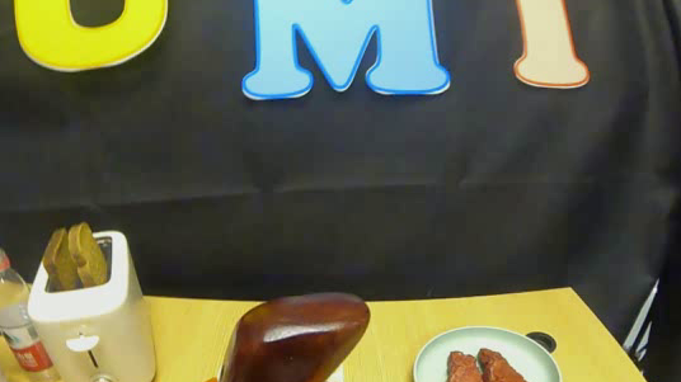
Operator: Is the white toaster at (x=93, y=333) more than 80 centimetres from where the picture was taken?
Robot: no
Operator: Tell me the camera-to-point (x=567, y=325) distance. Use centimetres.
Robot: 56.9
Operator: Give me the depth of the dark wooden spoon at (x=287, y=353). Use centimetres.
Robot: 7.5
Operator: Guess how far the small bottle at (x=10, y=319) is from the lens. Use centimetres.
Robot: 32.6
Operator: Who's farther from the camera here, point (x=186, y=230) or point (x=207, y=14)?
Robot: point (x=186, y=230)
